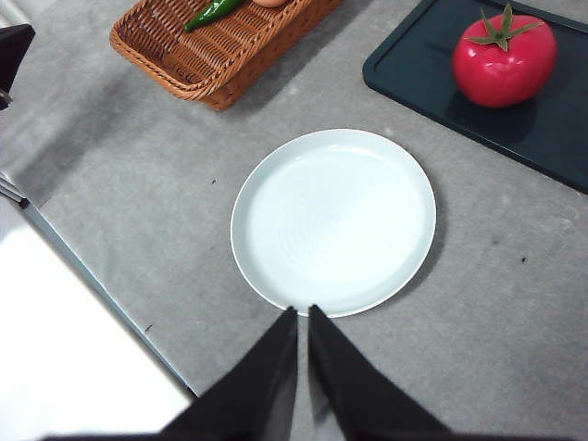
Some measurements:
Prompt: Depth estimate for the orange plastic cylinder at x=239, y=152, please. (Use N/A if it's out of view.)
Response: N/A

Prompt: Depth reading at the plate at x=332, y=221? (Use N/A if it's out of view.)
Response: around 15.2 inches

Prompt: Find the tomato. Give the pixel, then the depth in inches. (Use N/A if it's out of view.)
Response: x=504, y=61, 13.4 inches

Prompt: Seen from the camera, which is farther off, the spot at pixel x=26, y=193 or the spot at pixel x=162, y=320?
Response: the spot at pixel x=26, y=193

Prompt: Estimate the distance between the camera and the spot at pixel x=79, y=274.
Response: around 17.4 inches

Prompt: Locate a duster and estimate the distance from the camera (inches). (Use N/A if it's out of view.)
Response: N/A

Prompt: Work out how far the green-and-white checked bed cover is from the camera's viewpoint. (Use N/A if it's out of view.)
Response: N/A

